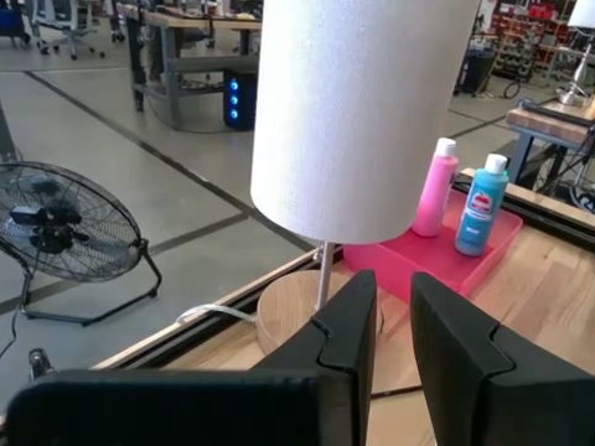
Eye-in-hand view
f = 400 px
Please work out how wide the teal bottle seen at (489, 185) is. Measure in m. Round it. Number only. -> 0.05
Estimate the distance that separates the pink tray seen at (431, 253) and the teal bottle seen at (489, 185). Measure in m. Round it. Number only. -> 0.14
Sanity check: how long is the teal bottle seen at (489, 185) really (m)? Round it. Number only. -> 0.16
